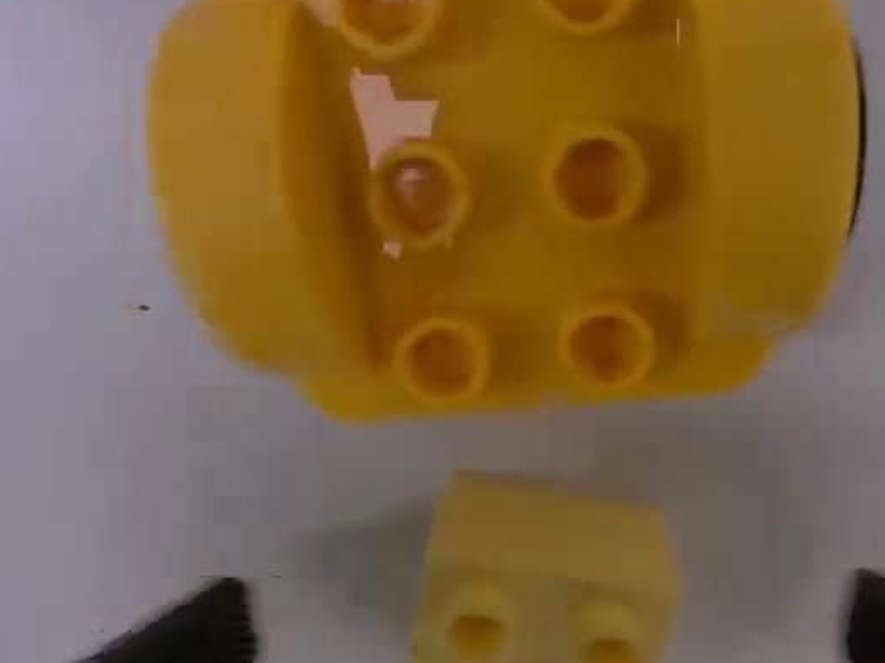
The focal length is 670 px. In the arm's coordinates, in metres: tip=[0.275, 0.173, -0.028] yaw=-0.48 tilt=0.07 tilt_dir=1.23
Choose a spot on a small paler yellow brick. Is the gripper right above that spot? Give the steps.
Small paler yellow brick: at (537, 616)
Going straight down, the gripper lands at: (547, 612)
Gap right in the image ≈ -0.001 m
Gap up in the image ≈ 0.008 m
Image right, in the arm's axes = (cos(yaw), sin(yaw)) = (cos(-0.48), sin(-0.48)) = (0.887, -0.462)
Image up, in the arm's axes = (-sin(yaw), cos(yaw)) = (0.462, 0.887)
Move = gap right × image right + gap up × image up = -0.001 × (0.887, -0.462) + 0.008 × (0.462, 0.887) = (0.003, 0.008) m
Target = tip + move = (0.275, 0.173) + (0.003, 0.008) = (0.278, 0.181) m
Length of the move = √(0.003² + 0.008²) = 0.009 m
Lined up (within 0.02 m)? 0.009 < 0.02, so yes
